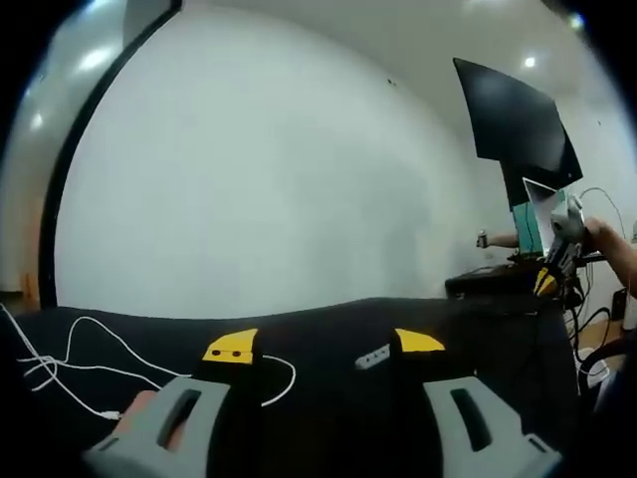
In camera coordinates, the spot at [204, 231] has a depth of 21 in.
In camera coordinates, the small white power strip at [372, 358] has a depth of 10 in.
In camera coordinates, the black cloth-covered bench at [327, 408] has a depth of 6 in.
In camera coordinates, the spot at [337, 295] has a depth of 30 in.
